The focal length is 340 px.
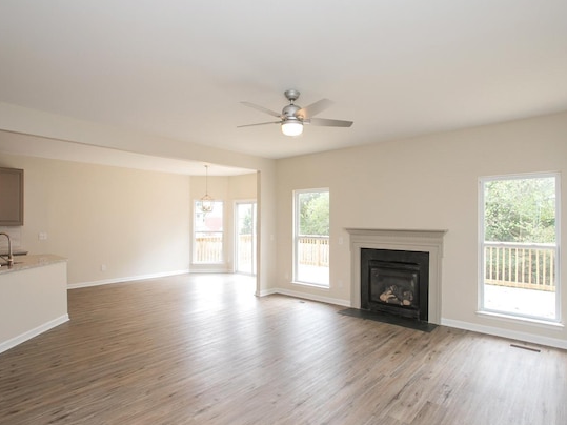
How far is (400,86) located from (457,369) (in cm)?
283

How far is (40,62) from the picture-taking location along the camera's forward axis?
2779mm

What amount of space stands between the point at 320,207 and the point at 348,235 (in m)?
0.83

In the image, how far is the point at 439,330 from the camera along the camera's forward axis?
4475 millimetres

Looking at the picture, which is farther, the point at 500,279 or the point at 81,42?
the point at 500,279

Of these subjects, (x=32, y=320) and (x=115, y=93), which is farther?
(x=32, y=320)

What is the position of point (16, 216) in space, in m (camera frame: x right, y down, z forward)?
(-4.87, 0.07, 6.34)

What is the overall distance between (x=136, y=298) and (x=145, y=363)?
3.20 meters

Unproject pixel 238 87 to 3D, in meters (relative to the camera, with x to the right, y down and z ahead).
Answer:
(-0.42, -1.16, 3.16)

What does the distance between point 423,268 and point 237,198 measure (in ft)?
18.6

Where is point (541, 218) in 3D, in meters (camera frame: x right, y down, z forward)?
(3.16, 0.07, 4.01)

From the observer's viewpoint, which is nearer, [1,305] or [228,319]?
[1,305]

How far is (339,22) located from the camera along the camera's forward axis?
213cm

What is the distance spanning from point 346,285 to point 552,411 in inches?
136

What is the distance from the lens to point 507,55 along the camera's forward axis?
2.51 meters

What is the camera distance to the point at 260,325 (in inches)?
188

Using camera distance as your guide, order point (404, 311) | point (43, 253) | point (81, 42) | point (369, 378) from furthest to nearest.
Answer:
point (43, 253), point (404, 311), point (369, 378), point (81, 42)

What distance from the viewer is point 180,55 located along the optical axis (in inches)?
102

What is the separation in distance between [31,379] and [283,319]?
118 inches

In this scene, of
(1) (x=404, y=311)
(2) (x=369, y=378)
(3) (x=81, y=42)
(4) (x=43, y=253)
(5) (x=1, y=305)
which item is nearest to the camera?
(3) (x=81, y=42)

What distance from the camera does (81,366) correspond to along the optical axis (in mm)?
3495

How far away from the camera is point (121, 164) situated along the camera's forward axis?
7.72 m

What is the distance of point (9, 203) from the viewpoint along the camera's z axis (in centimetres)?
625
